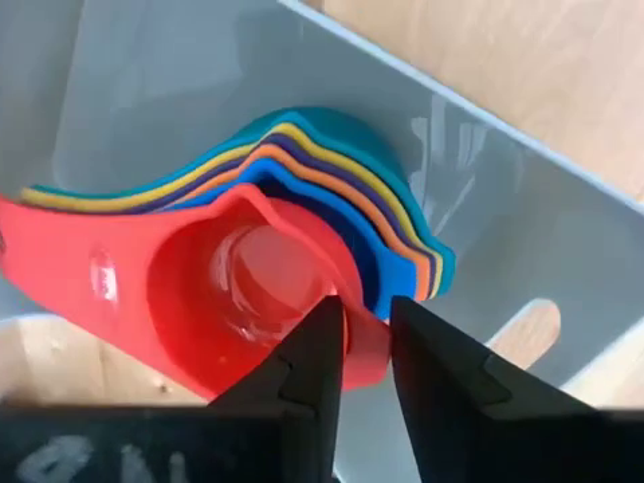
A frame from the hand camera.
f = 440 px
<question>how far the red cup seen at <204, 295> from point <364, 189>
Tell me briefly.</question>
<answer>5.9 cm or so.</answer>
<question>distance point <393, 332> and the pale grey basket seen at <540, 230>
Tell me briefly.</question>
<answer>About 10.7 cm.</answer>
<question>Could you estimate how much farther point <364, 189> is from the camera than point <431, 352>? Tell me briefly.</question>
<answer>4.3 cm more distance.</answer>
